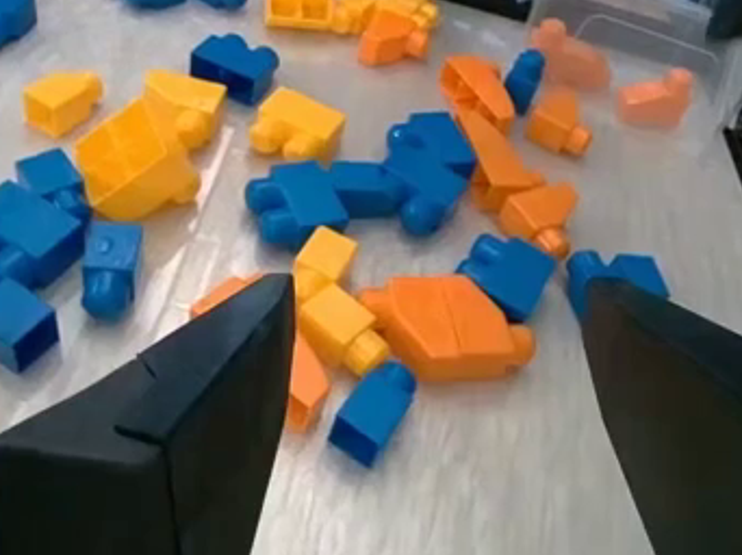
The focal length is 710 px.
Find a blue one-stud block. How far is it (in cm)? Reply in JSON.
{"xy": [372, 412], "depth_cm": 39.7}
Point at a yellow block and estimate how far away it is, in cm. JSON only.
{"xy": [61, 96], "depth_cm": 53.3}
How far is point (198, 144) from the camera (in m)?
0.555
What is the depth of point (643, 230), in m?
0.613
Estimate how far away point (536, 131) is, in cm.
66.5
